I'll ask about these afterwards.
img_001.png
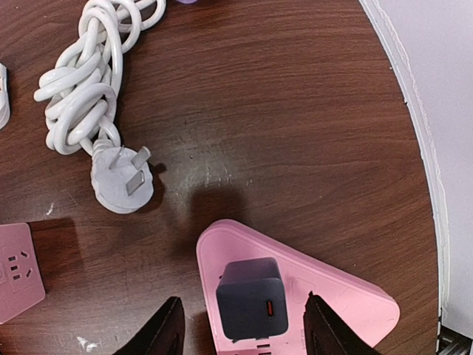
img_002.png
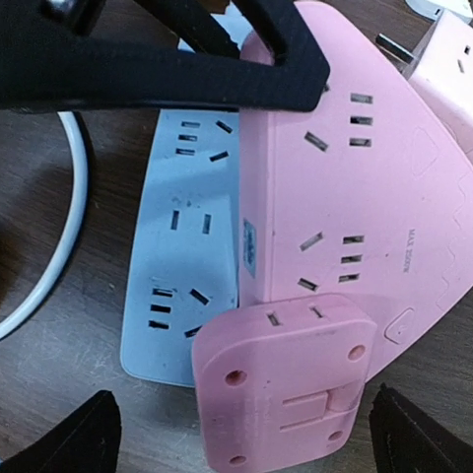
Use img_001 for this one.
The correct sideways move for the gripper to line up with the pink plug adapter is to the right.
